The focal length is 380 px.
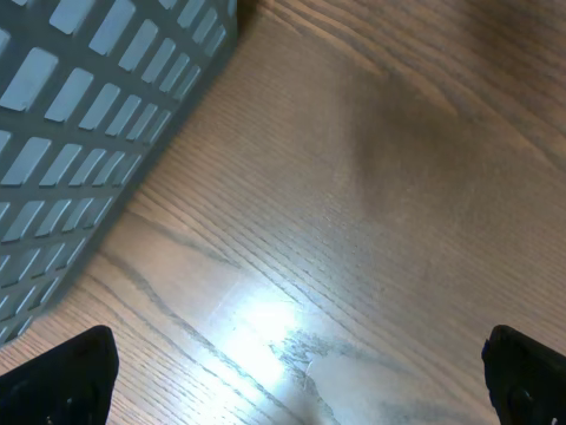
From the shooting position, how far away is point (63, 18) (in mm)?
144

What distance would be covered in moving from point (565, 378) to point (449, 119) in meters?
0.248

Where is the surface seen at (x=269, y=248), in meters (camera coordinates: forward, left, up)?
(0.305, 0.010, -0.028)

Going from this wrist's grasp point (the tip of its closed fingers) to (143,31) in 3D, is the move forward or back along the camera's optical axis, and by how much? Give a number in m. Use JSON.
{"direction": "forward", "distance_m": 0.095}

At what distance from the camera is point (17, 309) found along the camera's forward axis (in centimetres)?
26.9

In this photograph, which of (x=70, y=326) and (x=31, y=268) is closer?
(x=31, y=268)

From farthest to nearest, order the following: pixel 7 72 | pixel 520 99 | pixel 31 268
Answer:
pixel 520 99 > pixel 31 268 > pixel 7 72

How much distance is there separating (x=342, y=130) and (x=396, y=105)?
45 millimetres

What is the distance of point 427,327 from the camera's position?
281 millimetres

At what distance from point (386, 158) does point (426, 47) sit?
0.089m

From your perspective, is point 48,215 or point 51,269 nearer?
point 48,215

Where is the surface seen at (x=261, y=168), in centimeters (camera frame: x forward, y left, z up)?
(30.7, 1.7, 3.5)

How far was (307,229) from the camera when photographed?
0.300 m

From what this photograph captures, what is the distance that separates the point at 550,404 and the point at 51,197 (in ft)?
0.773

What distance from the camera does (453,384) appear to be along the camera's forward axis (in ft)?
0.910

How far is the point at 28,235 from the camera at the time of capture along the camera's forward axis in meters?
0.220

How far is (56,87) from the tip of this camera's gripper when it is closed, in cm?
14.8

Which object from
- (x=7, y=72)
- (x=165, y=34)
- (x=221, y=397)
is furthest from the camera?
(x=221, y=397)

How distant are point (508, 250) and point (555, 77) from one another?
129mm

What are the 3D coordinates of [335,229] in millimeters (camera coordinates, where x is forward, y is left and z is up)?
(295, -41, -13)

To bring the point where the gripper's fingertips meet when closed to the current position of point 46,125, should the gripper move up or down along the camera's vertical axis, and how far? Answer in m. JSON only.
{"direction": "up", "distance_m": 0.073}

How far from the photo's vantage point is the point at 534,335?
10.52 inches

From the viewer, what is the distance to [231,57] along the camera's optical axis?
1.028ft

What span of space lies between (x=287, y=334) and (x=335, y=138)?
0.518 feet

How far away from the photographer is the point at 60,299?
0.337 meters

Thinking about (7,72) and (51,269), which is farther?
(51,269)

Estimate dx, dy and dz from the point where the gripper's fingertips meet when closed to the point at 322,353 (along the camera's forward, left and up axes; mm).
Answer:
(201, -29, -75)
